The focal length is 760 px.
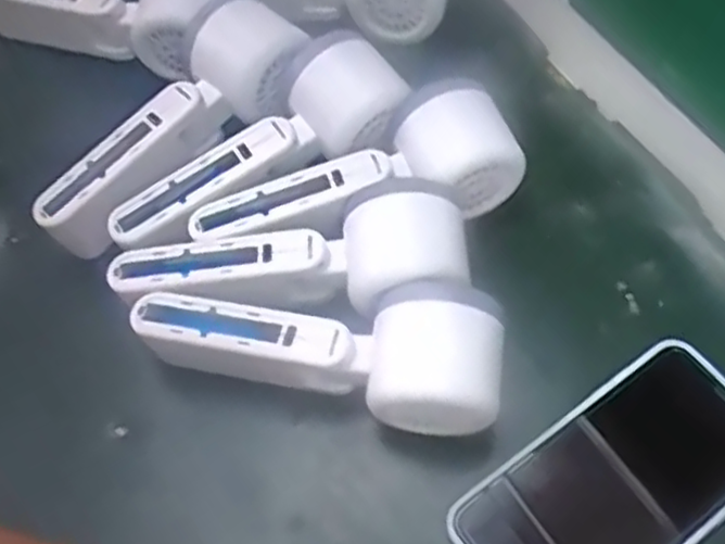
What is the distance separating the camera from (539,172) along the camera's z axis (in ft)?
1.39

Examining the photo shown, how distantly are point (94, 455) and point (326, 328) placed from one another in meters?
0.13

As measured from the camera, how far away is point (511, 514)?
0.33 m

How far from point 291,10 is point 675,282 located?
0.26m

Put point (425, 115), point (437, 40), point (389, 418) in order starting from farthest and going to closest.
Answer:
point (437, 40) > point (425, 115) > point (389, 418)

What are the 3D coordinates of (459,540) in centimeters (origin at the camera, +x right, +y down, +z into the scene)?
(4.2, 11.4, 32.3)

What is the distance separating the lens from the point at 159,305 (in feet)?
1.16

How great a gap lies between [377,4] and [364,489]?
267mm

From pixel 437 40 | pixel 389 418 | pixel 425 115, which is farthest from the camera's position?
pixel 437 40

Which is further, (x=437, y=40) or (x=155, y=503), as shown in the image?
(x=437, y=40)

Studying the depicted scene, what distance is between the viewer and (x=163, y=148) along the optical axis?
38.4 cm

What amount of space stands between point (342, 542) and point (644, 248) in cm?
21.3

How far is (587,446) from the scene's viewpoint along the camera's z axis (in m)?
0.34

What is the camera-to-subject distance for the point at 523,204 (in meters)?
0.41

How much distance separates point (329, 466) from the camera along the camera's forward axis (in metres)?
0.34

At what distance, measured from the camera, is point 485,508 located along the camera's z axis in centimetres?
32.9

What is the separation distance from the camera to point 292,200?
1.213 ft

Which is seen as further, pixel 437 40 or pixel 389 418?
pixel 437 40

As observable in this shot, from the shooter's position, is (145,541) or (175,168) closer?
(145,541)

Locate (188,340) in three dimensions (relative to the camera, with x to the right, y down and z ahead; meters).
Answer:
(-0.077, 0.030, 0.343)

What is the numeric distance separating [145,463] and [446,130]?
21.1 centimetres

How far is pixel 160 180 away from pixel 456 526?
0.697 feet

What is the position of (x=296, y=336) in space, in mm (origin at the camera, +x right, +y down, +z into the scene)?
(-28, 28, 334)
